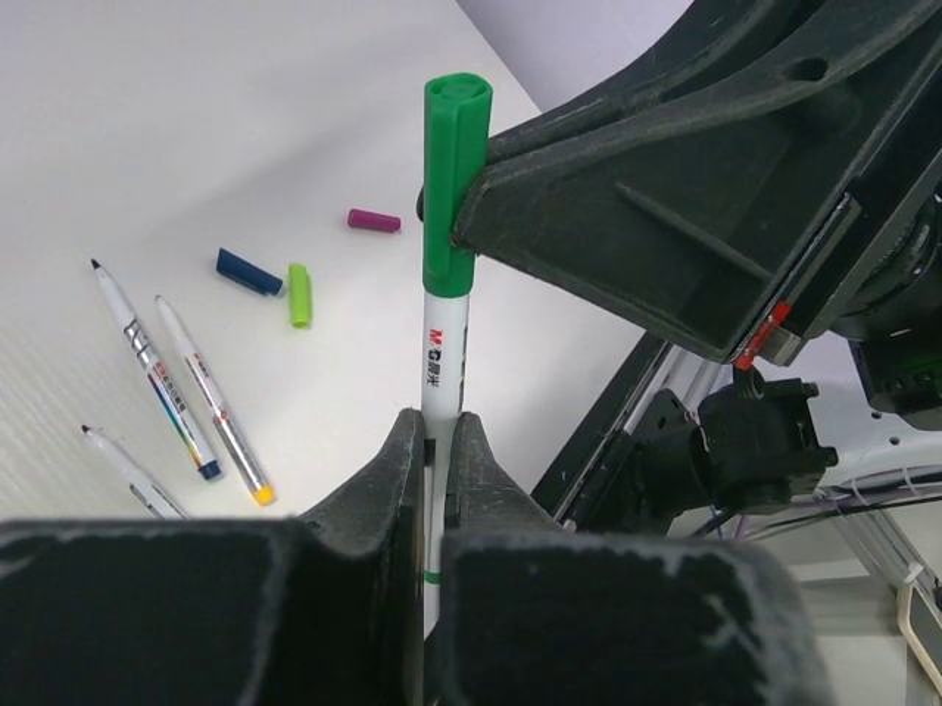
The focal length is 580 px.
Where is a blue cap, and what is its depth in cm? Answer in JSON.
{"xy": [248, 272], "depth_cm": 35.1}
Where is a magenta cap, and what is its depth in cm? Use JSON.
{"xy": [373, 221], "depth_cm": 42.6}
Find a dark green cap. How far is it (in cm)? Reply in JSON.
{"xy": [452, 163], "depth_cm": 10.4}
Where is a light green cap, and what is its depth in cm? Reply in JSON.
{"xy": [300, 293], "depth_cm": 36.7}
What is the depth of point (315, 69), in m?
0.46
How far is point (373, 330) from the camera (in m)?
0.40
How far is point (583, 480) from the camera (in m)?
0.46
